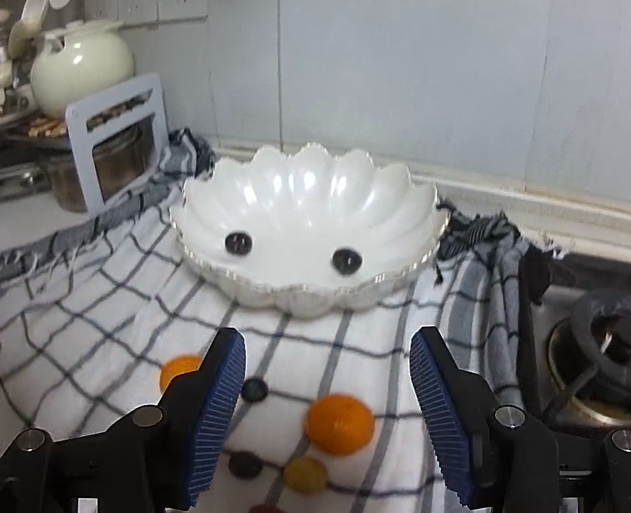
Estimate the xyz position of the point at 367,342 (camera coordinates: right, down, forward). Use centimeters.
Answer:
(4.5, 7.5, 35.5)

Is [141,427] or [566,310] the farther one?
[566,310]

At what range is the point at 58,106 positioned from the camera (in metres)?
0.456

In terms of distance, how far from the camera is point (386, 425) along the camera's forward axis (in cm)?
28.0

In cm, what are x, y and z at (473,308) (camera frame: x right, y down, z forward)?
(14.9, 5.1, 37.4)

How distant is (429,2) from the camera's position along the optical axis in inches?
15.79

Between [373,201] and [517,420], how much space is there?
0.445 meters

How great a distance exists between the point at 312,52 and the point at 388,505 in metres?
0.492

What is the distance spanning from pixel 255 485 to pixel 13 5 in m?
0.779

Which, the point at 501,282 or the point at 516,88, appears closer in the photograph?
the point at 501,282

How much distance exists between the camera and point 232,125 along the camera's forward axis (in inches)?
22.90

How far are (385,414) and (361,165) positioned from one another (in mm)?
327

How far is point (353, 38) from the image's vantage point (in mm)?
457

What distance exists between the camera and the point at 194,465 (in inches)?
2.82

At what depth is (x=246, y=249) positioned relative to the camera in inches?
17.14

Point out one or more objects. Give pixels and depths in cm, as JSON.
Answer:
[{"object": "gas stove", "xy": [618, 354], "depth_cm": 26.9}, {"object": "yellow fruit", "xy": [304, 473], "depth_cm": 23.7}, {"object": "white scalloped bowl", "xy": [388, 192], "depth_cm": 49.6}]

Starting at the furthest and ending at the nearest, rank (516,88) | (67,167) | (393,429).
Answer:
1. (67,167)
2. (516,88)
3. (393,429)

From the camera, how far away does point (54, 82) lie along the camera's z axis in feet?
1.422
